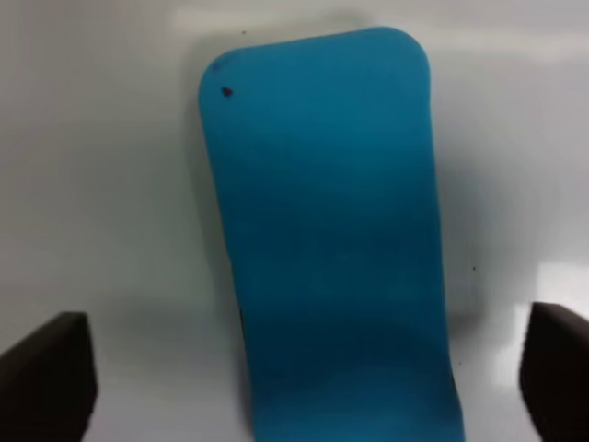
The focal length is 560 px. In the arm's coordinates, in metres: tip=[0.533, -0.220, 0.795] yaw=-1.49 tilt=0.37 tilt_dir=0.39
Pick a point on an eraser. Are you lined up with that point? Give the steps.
Eraser: at (322, 239)
Spot straight below the gripper: (313, 336)
Error right in the picture ≈ 0.002 m
Error up in the picture ≈ 0.025 m
Picture right, in the arm's axes = (cos(yaw), sin(yaw)) = (cos(-1.49), sin(-1.49)) = (0.081, -0.997)
Picture up, in the arm's axes = (-sin(yaw), cos(yaw)) = (0.997, 0.081)
Move = error right * picture right + error up * picture up = 0.002 * (0.081, -0.997) + 0.025 * (0.997, 0.081) = (0.025, 0.000) m
Target = tip + move = (0.533, -0.220) + (0.025, 0.000) = (0.558, -0.220) m
Length of the move = sqrt(0.025^2 + 0.000^2) = 0.025 m
Lined up (within 0.02 m)? 0.025 >= 0.02, so no
